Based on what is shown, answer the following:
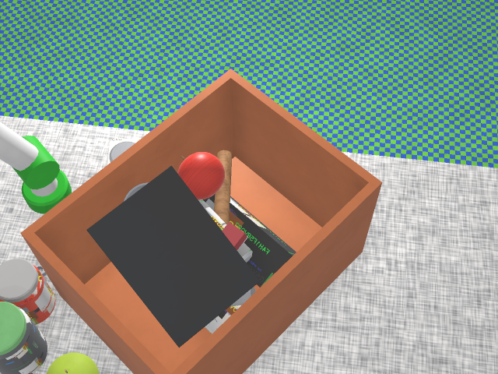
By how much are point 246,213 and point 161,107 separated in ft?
3.783

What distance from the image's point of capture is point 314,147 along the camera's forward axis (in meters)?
1.017

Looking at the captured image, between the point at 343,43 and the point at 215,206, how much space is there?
138.5cm

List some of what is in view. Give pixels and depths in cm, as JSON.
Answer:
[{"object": "box", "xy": [173, 255], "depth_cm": 85.8}]

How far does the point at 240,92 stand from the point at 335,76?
1.224 meters

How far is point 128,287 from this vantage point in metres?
1.124

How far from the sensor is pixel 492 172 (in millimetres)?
1233

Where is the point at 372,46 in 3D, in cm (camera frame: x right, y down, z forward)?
(41.2, -46.9, 231.3)

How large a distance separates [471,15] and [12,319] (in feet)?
6.374

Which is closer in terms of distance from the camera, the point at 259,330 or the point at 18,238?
the point at 259,330

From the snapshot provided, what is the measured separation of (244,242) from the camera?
3.532 feet

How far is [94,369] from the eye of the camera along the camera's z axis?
1007mm

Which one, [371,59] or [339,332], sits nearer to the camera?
[339,332]

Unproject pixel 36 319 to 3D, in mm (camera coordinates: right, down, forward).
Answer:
(-330, 206, 1079)

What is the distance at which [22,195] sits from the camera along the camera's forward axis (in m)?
1.222

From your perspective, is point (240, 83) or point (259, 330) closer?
point (259, 330)

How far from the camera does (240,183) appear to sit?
4.018 ft

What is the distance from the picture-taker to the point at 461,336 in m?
1.078
